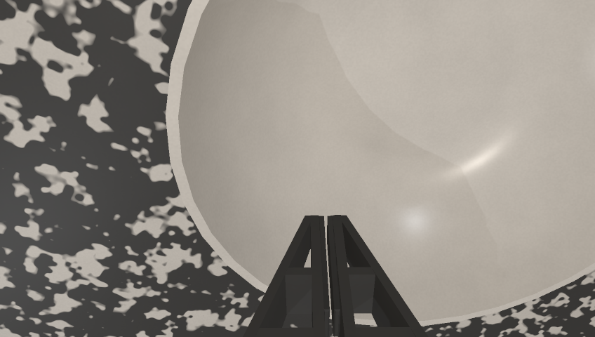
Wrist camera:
what sideways move puts the gripper in line with the bowl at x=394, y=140 (cm)?
right 2.8 cm

what's the forward distance to the bowl from the fingertips along the approach axis
Give it in cm.
approx. 5.7 cm

What is the depth value of the surface at x=83, y=333 (cm)?
approx. 23.0 cm

